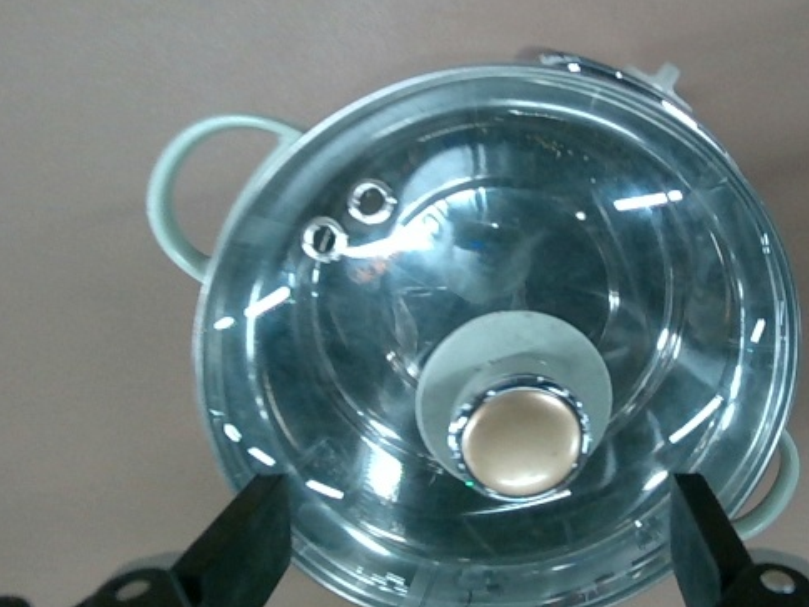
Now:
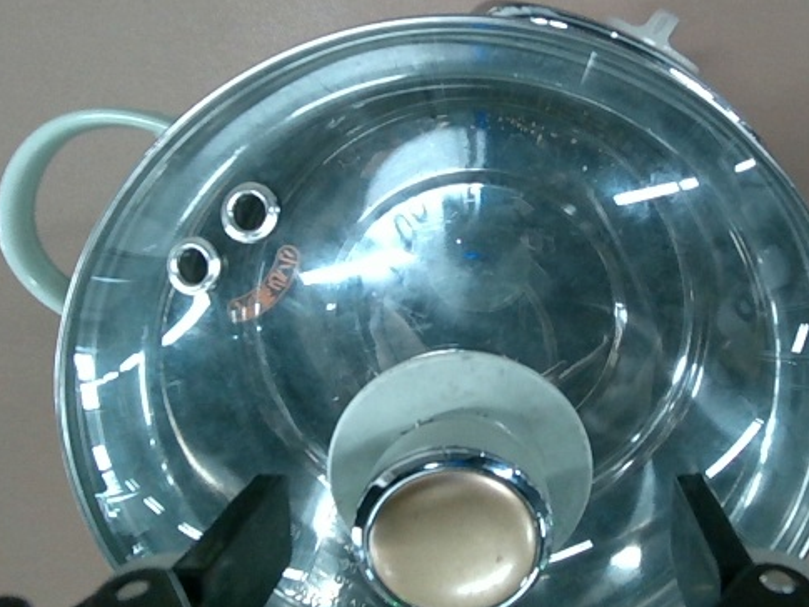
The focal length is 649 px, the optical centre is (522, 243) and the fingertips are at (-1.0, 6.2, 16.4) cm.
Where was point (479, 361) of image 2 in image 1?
[537, 318]
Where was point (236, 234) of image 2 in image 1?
[359, 216]
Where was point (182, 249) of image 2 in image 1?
[317, 226]
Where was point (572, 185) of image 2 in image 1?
[582, 193]
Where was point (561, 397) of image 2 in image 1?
[593, 348]
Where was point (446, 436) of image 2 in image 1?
[518, 367]
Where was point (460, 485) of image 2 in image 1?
[529, 401]
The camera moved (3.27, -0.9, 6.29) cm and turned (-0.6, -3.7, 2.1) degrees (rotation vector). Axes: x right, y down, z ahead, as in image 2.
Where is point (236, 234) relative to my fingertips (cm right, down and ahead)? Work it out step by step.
In image 1: (359, 216)
Lens distortion: small
Without the rotation = (359, 216) rotated by (0.6, 3.7, -2.1) degrees = (402, 215)
Disparity in x = 402 - 236 = 166 px
Pixels from centre = 402 - 522 = -120 px
Depth = (focal length · move right - pixels from centre · move ahead) / disparity = (649 · 3.27 - (-120) · 6.29) / 166 = (2122.23 - (-754.8)) / 166 = 2877.03 / 166 = 17.3 cm
Right of the camera = (x - centre x) · depth / focal length = (236 - 522) · 17.3 / 649 = -7.6 cm
Down from the camera = (y - centre y) · depth / focal length = (234 - 243) · 17.3 / 649 = -0.2 cm
From the fingertips = (right, down, depth) - fingertips = (-7.6, -0.2, 17.3) - (-1.0, 6.2, 16.4) = (-6.6, -6.4, 0.9) cm
If I closed now, would that point be between the fingertips? no
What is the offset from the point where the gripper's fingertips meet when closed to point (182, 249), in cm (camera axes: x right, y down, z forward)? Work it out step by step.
In image 1: (317, 226)
Lens distortion: small
Without the rotation = (317, 226) rotated by (0.6, 3.7, -2.1) degrees = (362, 226)
Disparity in x = 362 - 182 = 180 px
Pixels from centre = 362 - 522 = -160 px
Depth = (focal length · move right - pixels from centre · move ahead) / disparity = (649 · 3.27 - (-160) · 6.29) / 180 = (2122.23 - (-1006.4)) / 180 = 3128.63 / 180 = 17.4 cm
Right of the camera = (x - centre x) · depth / focal length = (182 - 522) · 17.4 / 649 = -9.1 cm
Down from the camera = (y - centre y) · depth / focal length = (249 - 243) · 17.4 / 649 = 0.2 cm
From the fingertips = (right, down, depth) - fingertips = (-9.1, 0.2, 17.4) - (-1.0, 6.2, 16.4) = (-8.1, -6.0, 1.0) cm
If I closed now, would that point be between the fingertips? no
